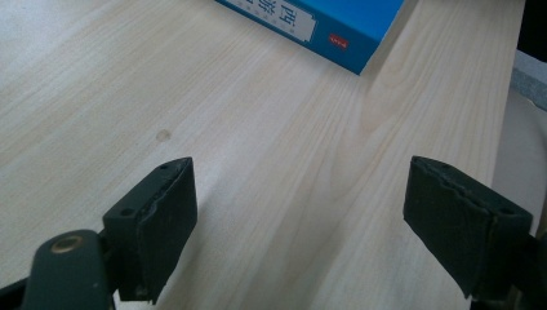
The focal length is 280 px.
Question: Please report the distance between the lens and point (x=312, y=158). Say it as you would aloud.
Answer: fourteen centimetres

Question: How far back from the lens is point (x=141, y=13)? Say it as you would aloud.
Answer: sixteen centimetres

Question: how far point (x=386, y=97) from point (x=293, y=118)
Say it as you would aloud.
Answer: six centimetres

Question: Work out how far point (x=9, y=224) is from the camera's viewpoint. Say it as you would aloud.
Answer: ten centimetres

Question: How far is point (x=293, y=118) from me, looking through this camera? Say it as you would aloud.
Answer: fifteen centimetres

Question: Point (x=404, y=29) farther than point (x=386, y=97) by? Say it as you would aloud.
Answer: three centimetres

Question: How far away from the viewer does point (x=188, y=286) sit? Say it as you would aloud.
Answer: eleven centimetres

